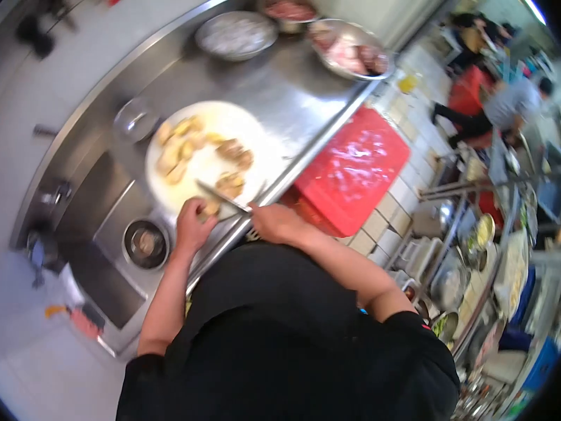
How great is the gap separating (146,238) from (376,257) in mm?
1558

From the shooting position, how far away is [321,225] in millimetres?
1070

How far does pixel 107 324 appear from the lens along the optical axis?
56.8 cm

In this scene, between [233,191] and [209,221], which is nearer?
[209,221]

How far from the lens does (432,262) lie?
3.585ft

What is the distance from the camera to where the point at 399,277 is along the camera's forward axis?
1.27 metres

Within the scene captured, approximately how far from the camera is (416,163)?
5.600 ft

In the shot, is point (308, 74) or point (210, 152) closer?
point (210, 152)

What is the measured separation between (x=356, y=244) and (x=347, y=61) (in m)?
1.25

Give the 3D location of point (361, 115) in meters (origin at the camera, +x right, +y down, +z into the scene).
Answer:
(0.441, -0.497, 1.022)

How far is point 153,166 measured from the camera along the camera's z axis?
52.7cm

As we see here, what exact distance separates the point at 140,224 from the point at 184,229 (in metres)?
0.60

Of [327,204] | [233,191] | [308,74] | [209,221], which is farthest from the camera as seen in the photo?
[327,204]

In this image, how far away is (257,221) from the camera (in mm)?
490

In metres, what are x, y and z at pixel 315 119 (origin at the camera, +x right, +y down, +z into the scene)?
(0.155, -0.383, 0.859)

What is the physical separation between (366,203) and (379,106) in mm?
1331

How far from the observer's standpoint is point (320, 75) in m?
0.79

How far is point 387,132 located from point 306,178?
56.5 cm

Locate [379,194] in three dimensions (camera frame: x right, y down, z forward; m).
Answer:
(0.510, -0.075, 1.034)

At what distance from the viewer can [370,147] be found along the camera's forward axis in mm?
1025

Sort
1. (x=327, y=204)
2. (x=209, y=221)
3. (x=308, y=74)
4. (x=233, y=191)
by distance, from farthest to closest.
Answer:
(x=327, y=204) > (x=308, y=74) > (x=233, y=191) > (x=209, y=221)

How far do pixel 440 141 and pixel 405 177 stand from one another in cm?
70.4
